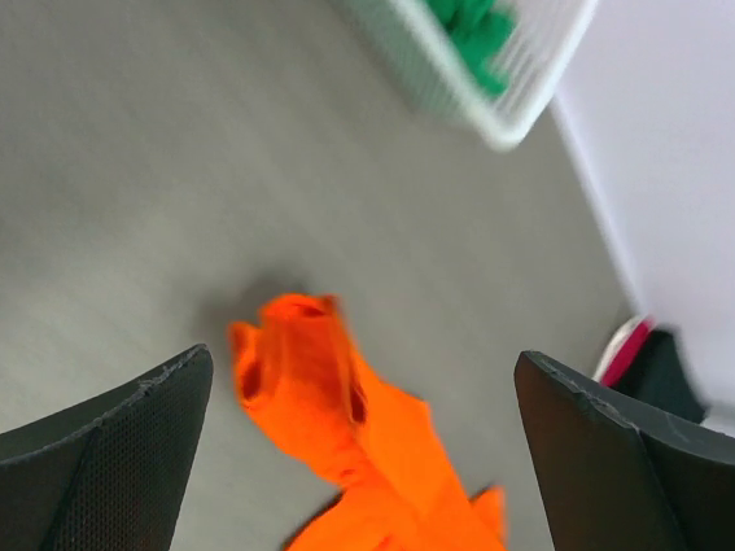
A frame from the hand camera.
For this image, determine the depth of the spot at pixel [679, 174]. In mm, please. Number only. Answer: 650
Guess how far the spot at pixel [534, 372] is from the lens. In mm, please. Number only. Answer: 129
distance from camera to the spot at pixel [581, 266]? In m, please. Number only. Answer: 0.705
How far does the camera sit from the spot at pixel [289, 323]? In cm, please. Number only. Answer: 39.2
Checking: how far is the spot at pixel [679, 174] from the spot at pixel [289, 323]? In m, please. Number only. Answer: 0.558
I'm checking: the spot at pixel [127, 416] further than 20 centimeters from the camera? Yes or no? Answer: No.
